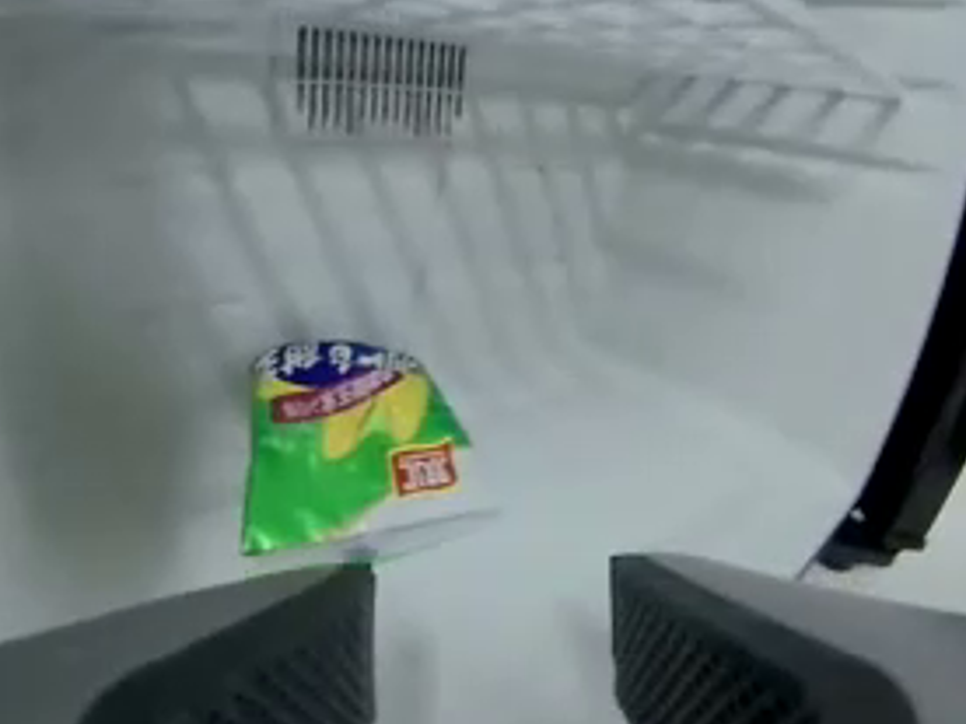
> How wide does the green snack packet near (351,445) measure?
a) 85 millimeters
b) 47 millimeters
a) 85 millimeters
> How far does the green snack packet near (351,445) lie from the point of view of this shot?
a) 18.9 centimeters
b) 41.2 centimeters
a) 18.9 centimeters
